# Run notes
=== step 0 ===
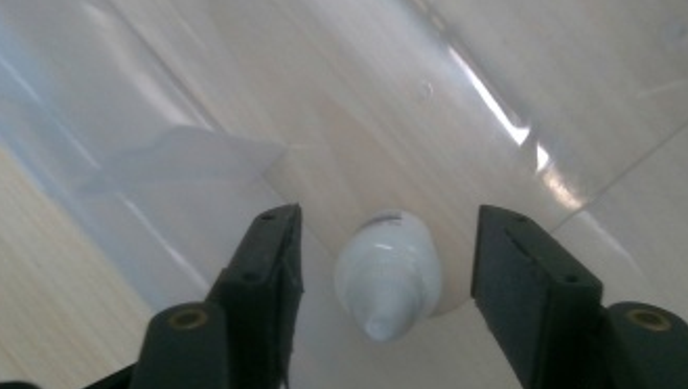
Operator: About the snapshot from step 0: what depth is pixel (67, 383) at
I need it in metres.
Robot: 0.20 meters.
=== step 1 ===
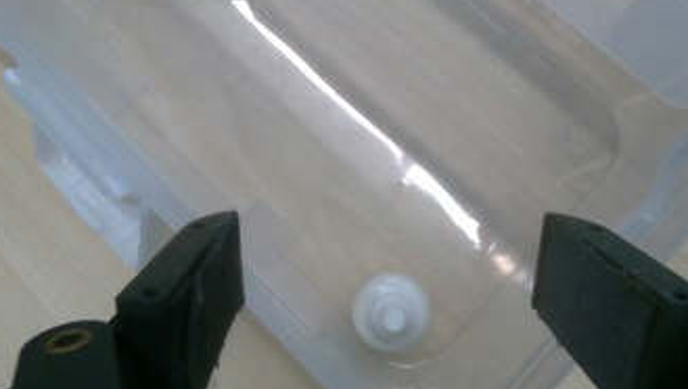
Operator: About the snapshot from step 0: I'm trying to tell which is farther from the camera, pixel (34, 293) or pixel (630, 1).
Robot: Pixel (34, 293).
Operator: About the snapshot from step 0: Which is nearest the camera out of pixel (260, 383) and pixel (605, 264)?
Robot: Pixel (260, 383).
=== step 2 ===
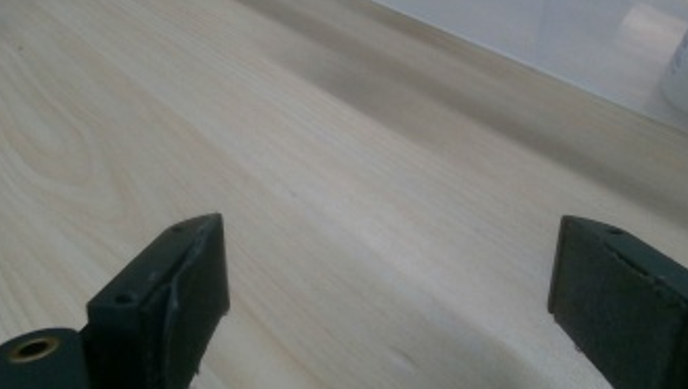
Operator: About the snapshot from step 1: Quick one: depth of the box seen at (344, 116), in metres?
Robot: 0.25 meters.
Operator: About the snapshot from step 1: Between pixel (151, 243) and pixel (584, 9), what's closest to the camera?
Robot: Pixel (151, 243).
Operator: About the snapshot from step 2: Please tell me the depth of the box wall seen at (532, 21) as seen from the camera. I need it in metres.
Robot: 0.20 meters.
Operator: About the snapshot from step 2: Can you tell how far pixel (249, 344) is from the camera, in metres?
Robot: 0.14 meters.
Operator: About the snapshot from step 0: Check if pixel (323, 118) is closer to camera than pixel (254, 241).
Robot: No.
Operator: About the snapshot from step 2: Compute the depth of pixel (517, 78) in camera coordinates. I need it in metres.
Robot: 0.18 meters.
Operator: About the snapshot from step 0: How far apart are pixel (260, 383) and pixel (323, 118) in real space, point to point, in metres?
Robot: 0.12 meters.
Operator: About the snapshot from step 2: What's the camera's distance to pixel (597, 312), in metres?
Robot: 0.08 meters.
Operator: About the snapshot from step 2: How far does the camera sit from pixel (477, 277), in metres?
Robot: 0.14 meters.
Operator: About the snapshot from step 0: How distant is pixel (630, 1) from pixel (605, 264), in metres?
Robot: 0.10 meters.
